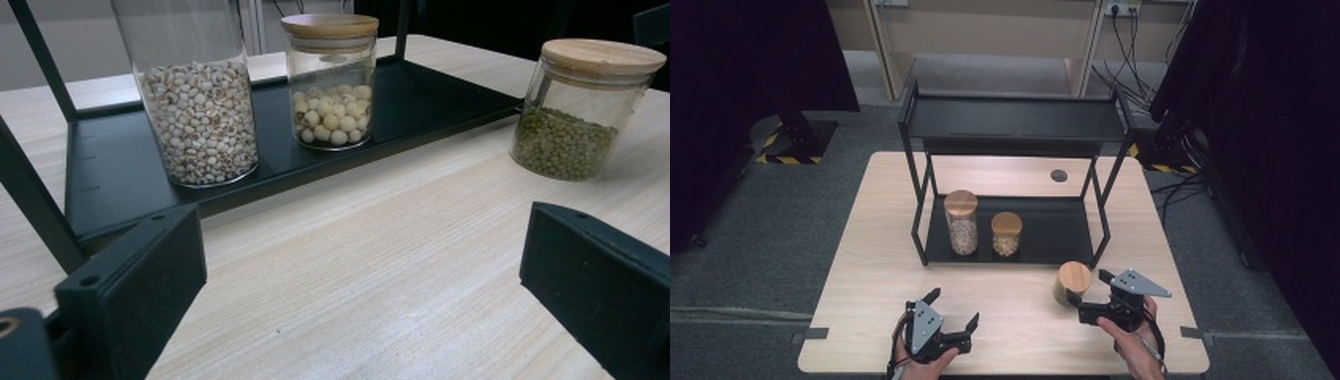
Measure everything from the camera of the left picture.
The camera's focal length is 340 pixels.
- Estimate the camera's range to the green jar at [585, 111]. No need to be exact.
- 0.24 m.
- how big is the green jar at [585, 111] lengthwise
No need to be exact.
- 0.10 m.
